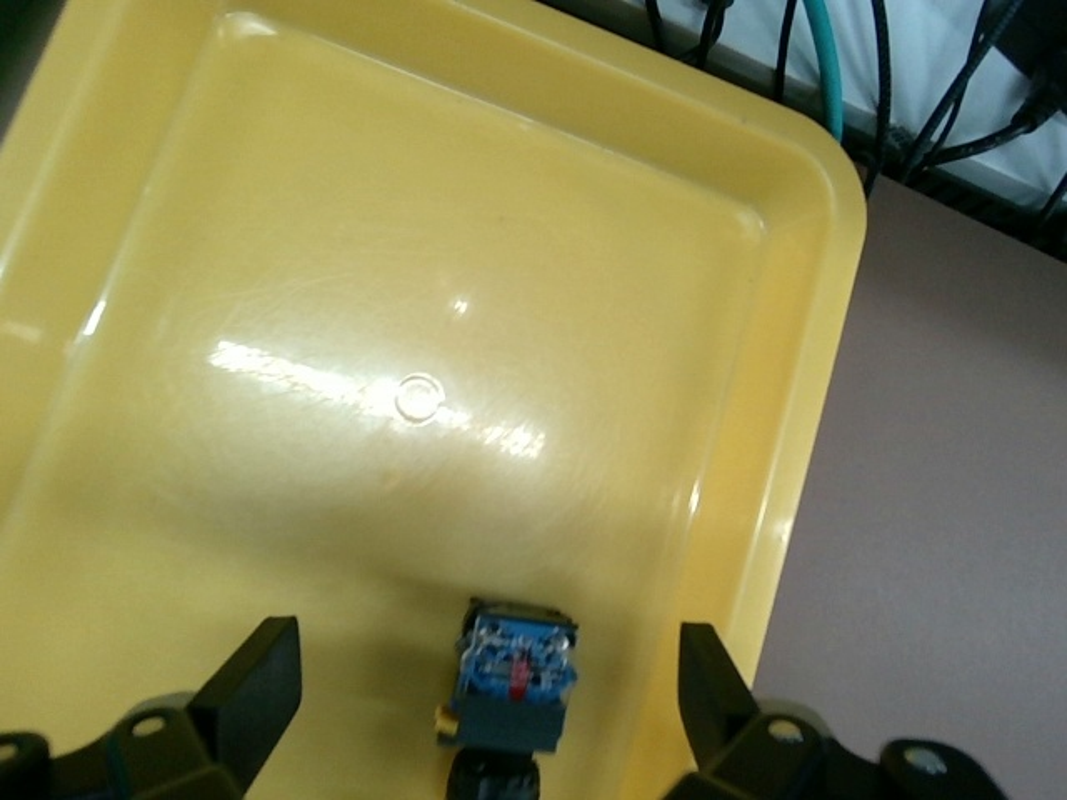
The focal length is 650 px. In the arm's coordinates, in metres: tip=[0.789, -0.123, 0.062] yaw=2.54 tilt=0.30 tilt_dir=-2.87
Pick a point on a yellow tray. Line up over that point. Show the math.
Yellow tray: pixel (500, 250)
Going straight down, the gripper lands at: (475, 604)
Error right in the image ≈ 0.011 m
Error up in the image ≈ 0.123 m
Image right, in the arm's axes = (cos(yaw), sin(yaw)) = (cos(2.54), sin(2.54)) = (-0.824, 0.566)
Image up, in the arm's axes = (-sin(yaw), cos(yaw)) = (-0.566, -0.824)
Move = error right × image right + error up × image up = 0.011 × (-0.824, 0.566) + 0.123 × (-0.566, -0.824) = (-0.079, -0.095) m
Target = tip + move = (0.789, -0.123) + (-0.079, -0.095) = (0.710, -0.218) m
Length of the move = √((-0.079)² + (-0.095)²) = 0.124 m
Lined up before the move (within 0.02 m)? 0.124 ≥ 0.02, so no
